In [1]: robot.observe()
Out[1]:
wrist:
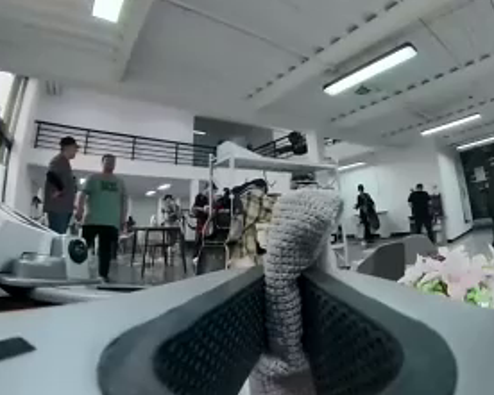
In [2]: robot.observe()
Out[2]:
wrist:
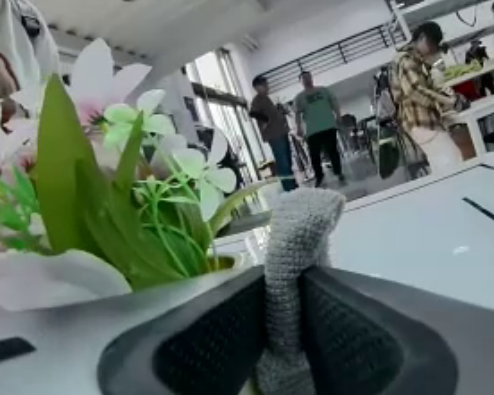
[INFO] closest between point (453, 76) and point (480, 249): Point (480, 249).
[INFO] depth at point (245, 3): 9 ft.
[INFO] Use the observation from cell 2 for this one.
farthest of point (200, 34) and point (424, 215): Point (200, 34).
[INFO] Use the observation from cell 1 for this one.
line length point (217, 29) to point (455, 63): 11 ft.
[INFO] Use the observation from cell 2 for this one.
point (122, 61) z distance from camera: 10 ft.
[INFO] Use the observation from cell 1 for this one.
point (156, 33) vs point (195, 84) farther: Point (195, 84).
